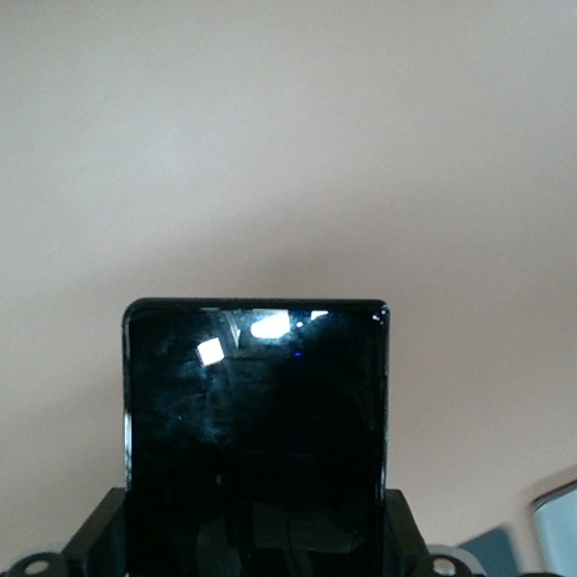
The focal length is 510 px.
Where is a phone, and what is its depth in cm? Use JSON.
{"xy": [254, 397], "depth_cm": 13.6}
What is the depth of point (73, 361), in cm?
37.8
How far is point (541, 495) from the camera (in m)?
0.471
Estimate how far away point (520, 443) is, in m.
0.456
